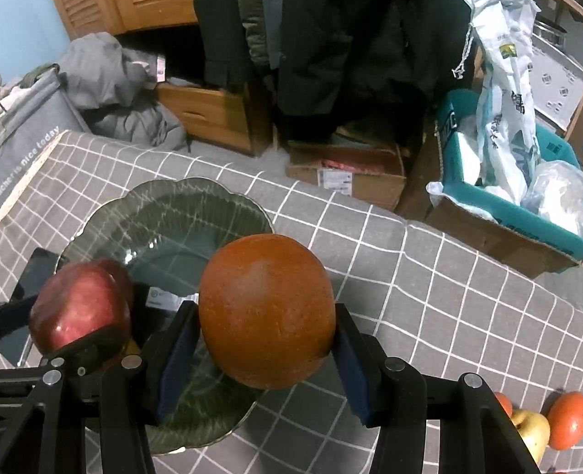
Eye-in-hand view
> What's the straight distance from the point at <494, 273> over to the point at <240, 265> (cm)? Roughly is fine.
25
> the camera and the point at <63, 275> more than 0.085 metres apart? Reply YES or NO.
YES
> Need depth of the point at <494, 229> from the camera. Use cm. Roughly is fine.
35
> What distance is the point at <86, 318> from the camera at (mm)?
118
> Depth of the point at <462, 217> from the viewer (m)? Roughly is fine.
0.37
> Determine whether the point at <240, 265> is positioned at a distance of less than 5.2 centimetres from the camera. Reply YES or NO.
NO
